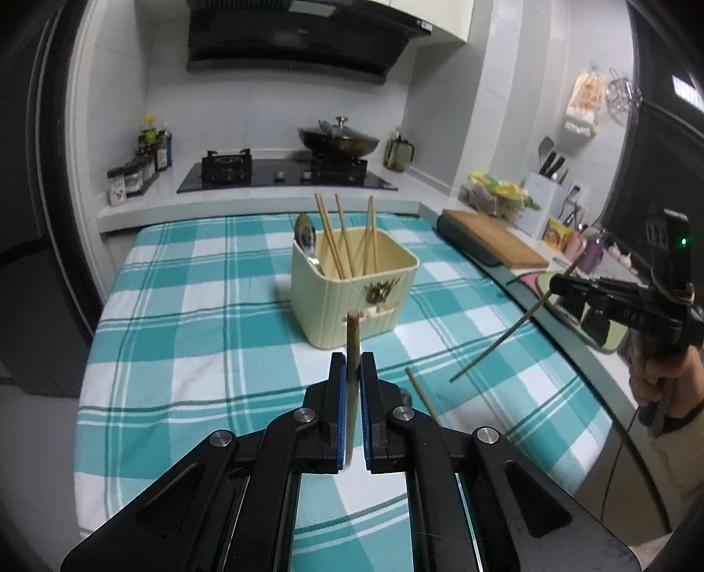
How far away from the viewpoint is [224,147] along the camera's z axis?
1.021 metres

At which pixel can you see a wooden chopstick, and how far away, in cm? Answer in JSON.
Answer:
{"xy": [352, 339], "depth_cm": 12.7}

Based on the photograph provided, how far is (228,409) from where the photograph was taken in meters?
0.287

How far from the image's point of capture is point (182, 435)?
0.240 metres

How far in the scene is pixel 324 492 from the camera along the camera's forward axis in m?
0.232

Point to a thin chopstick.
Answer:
(492, 347)

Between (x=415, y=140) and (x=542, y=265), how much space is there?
896 mm

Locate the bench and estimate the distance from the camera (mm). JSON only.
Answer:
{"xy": [175, 317], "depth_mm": 380}

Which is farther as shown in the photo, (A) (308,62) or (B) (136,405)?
(A) (308,62)

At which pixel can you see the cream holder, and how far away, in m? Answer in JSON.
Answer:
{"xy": [354, 290], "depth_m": 0.341}

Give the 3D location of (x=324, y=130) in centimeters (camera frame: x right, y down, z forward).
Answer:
(-7.3, -47.7, 70.2)

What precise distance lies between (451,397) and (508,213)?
2.888 feet

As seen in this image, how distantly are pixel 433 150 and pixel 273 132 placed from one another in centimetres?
74.2

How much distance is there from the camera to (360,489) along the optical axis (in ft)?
0.785

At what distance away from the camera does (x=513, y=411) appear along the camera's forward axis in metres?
0.341

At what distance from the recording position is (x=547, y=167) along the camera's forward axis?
0.772 m

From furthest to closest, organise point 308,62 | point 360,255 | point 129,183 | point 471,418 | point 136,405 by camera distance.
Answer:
point 308,62 → point 129,183 → point 360,255 → point 471,418 → point 136,405

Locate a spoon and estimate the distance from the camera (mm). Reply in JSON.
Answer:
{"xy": [306, 237], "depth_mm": 377}

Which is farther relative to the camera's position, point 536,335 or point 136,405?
point 536,335

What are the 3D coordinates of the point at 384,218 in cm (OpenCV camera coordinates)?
(11.2, -23.4, 83.8)

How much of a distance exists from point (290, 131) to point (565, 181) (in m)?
1.228

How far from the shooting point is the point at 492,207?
917 millimetres
